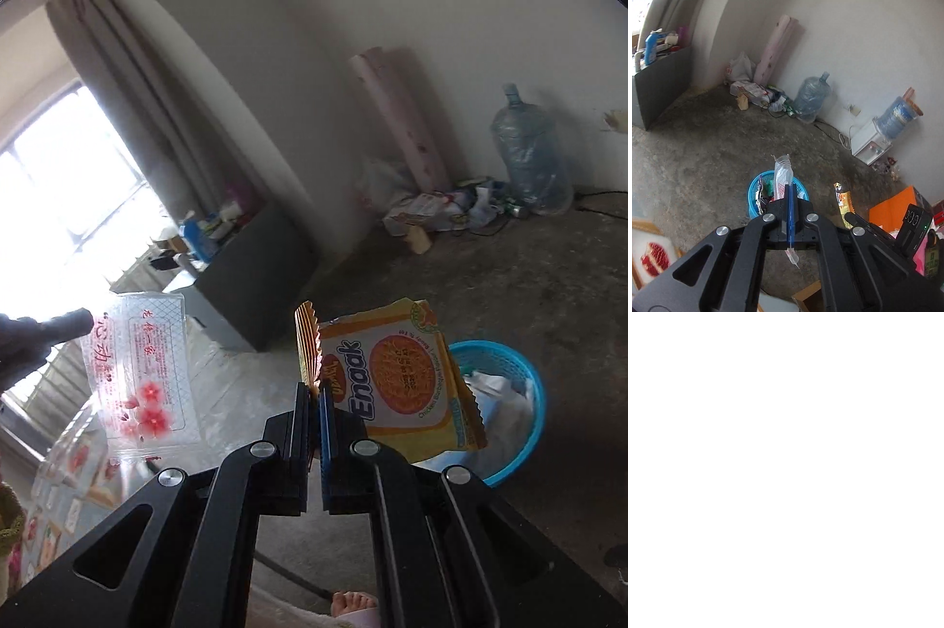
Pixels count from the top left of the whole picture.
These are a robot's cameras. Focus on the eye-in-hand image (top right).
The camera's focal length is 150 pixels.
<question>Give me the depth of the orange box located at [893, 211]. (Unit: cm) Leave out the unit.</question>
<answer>77.1</answer>
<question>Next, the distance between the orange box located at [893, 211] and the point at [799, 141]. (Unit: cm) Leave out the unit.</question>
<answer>89.7</answer>
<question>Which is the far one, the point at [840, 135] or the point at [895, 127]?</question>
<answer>point at [840, 135]</answer>
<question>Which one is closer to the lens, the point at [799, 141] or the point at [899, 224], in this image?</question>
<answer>point at [899, 224]</answer>
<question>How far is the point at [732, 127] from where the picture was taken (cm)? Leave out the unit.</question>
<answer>94.8</answer>
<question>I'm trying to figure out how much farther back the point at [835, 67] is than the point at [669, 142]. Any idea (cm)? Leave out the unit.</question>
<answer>49.1</answer>
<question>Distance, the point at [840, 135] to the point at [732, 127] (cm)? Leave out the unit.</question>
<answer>112.3</answer>
